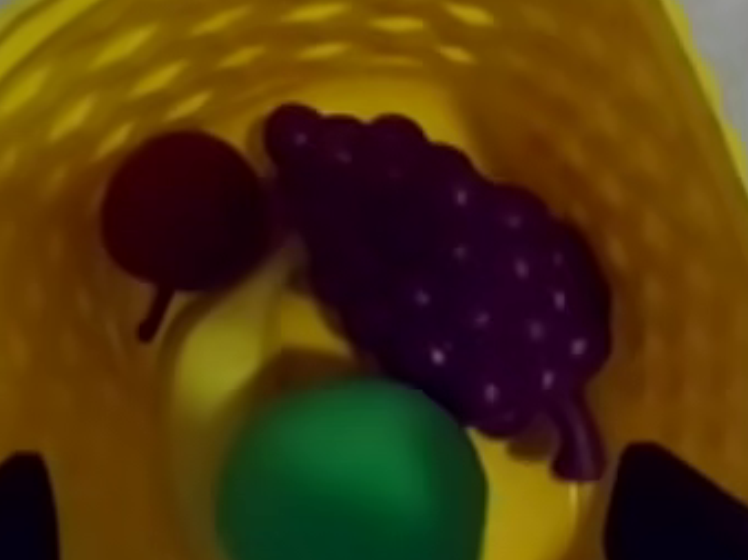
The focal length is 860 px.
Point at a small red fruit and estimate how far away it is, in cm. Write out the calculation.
Pixel: (180, 211)
Opposite edges: (114, 261), (254, 172)
Size in pixels = sqrt((254 - 114)**2 + (261 - 172)**2) = 166 px
True size ~ 5.1 cm
Depth = focal length * true size / size in pixels = 860 * 5.1 / 166 = 26.4 cm
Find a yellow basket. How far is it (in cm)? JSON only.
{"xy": [678, 111], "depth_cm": 19.2}
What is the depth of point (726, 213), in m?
0.19
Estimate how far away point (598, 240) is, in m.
0.24
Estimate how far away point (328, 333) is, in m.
0.27
